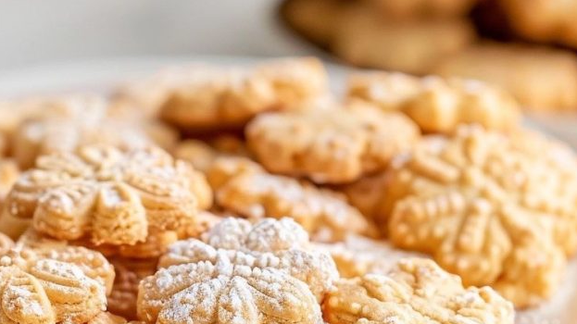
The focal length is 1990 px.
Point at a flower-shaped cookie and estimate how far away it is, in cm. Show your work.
Pixel: (109, 194)
Edges: (8, 196), (209, 193)
Apparent size = √((209 - 8)² + (196 - 193)²) = 201 px
True size ≈ 4.7 cm
Depth = focal length × true size / apparent size = 1990 × 4.7 / 201 = 46.5 cm
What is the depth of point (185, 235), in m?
0.468
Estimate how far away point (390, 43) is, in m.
0.671
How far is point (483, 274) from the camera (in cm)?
48.5
